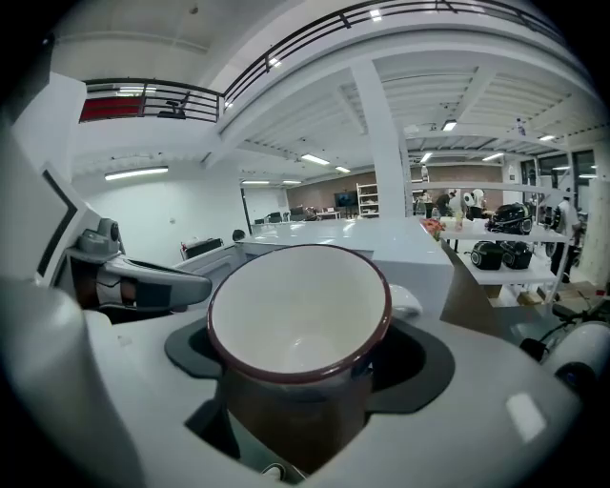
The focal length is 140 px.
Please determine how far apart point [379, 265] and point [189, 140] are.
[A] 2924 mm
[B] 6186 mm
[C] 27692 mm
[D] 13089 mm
[A]
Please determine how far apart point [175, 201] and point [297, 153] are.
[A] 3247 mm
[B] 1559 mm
[A]
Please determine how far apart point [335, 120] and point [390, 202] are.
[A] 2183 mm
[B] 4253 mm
[A]
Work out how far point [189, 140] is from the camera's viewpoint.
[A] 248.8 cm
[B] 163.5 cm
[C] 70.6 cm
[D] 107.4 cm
[B]
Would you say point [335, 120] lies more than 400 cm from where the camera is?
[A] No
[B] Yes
[A]
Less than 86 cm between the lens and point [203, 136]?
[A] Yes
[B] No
[B]
